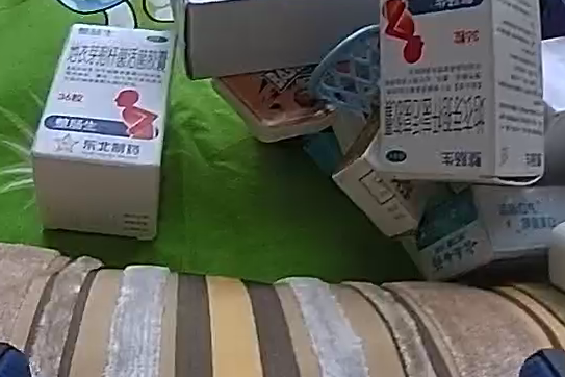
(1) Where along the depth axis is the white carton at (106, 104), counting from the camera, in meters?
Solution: 0.206 m
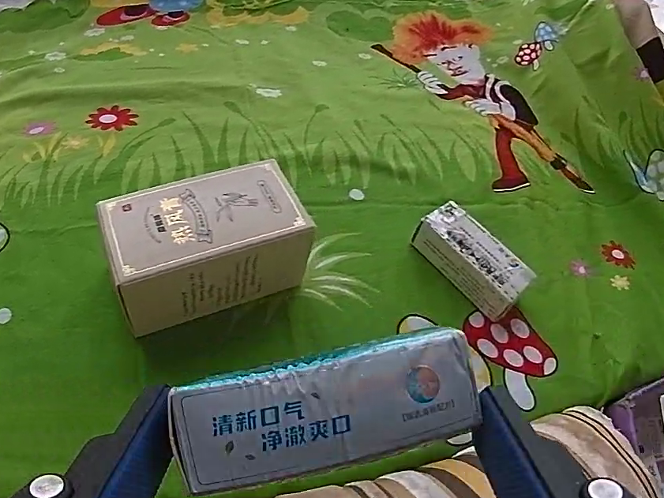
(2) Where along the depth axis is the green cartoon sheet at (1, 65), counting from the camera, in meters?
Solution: 0.357 m
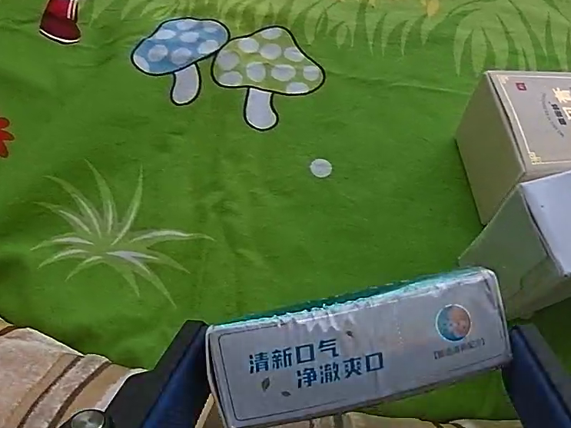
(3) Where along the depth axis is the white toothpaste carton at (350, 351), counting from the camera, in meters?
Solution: 0.102 m
